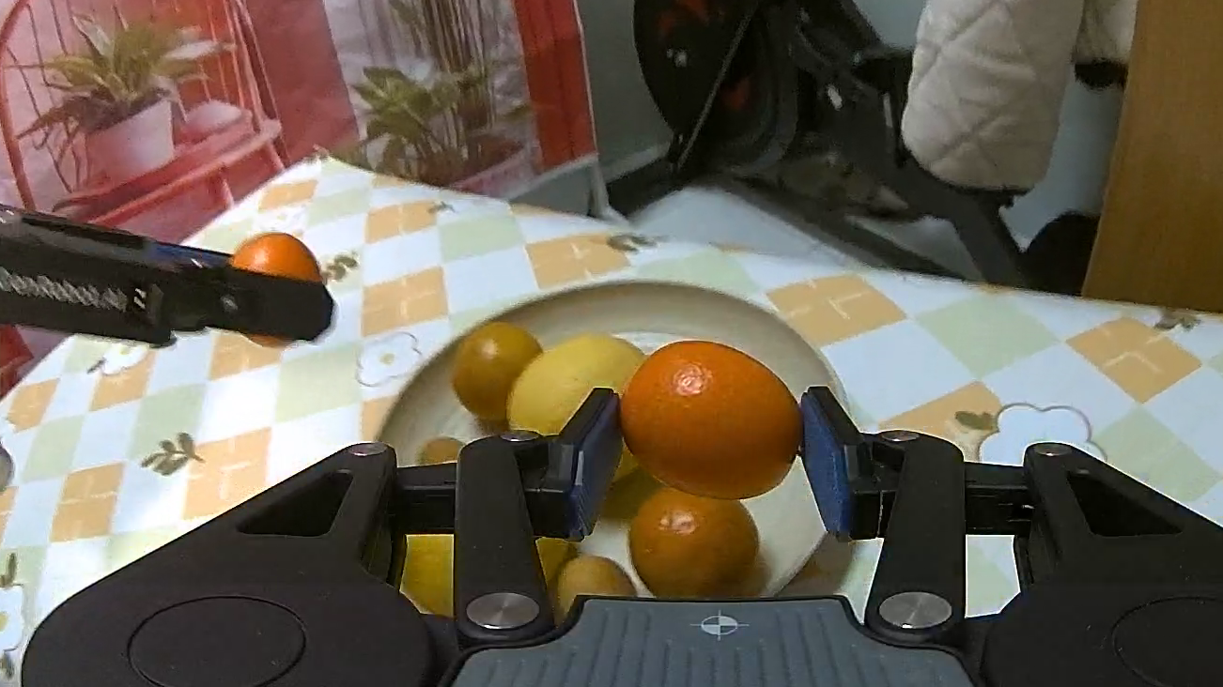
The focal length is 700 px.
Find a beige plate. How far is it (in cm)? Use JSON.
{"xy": [641, 312], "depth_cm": 33.6}
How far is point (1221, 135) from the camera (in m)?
0.36
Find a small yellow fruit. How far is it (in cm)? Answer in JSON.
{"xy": [495, 354], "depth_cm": 28.5}
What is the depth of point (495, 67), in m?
1.03
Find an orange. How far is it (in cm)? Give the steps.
Location: (708, 421)
Opposite edges: (624, 389), (796, 451)
Size in the image = sqrt((796 - 624)**2 + (451 - 389)**2) = 183 px
Actual size ~ 3.8 cm
Depth = focal length * actual size / size in the image = 700 * 3.8 / 183 = 14.5 cm
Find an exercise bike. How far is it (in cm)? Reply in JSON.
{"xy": [761, 61], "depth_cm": 115.4}
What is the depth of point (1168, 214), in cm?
41.7
